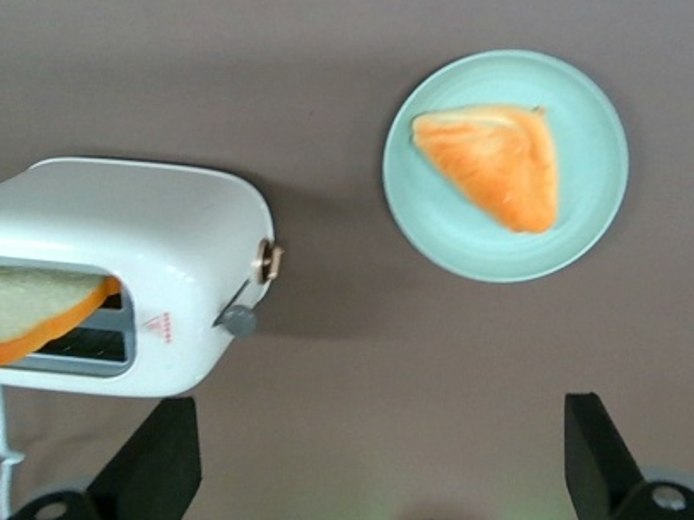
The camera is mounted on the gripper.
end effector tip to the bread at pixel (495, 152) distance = 37.6cm
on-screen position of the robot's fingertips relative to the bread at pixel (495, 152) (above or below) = below
